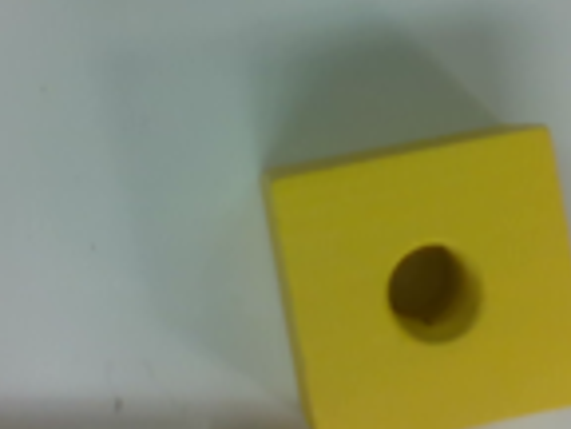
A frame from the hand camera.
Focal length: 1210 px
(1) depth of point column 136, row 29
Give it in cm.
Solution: Roughly 23.4cm.
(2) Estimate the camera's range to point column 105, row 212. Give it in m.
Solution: Roughly 0.237m.
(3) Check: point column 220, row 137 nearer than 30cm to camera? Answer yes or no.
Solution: Yes.
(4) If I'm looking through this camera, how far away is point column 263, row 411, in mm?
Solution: Roughly 242mm.
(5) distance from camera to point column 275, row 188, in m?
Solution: Roughly 0.209m.
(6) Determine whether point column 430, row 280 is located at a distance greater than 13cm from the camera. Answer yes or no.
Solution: Yes.
